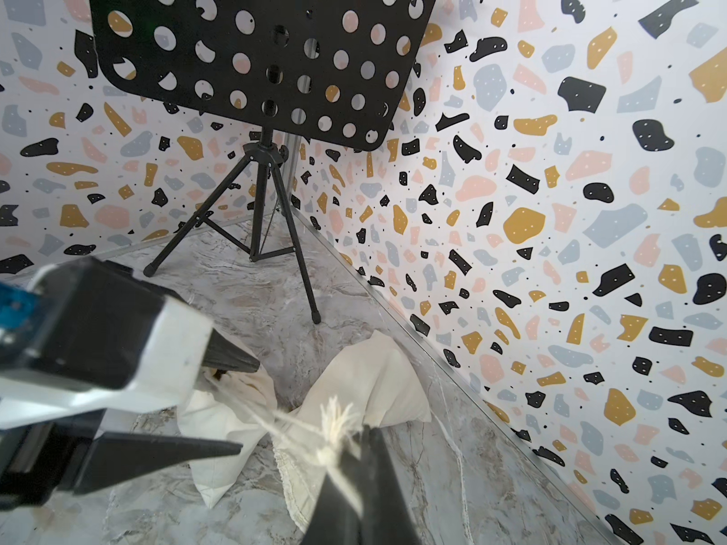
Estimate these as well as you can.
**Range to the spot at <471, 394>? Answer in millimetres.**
666 millimetres

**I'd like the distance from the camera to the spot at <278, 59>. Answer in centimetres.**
41.2 centimetres

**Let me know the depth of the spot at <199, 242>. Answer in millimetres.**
699 millimetres

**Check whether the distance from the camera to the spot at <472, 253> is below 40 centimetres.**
nope

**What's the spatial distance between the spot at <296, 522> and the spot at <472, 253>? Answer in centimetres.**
49.5 centimetres

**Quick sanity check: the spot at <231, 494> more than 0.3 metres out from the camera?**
yep

